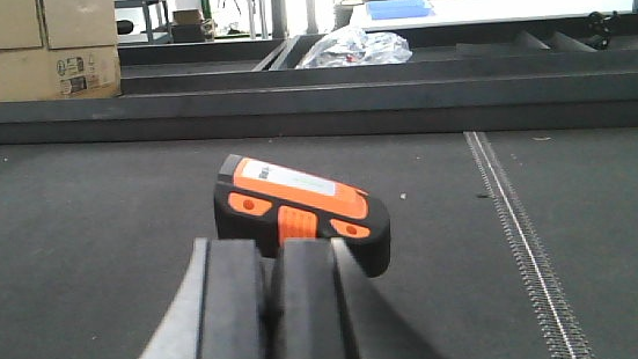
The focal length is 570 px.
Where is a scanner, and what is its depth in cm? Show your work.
Position in the image: (303, 207)
Opposite edges: (213, 197), (391, 238)
Span in the image = √((391 - 213)² + (238 - 197)²) = 183 px
Actual span ≈ 10.2 cm
Distance = focal length × actual span / span in the image = 570 × 10.2 / 183 = 31.8 cm
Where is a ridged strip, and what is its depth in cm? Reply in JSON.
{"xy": [528, 249], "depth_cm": 54.2}
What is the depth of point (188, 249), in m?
0.600
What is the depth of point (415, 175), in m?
0.718
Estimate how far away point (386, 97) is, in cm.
84.7
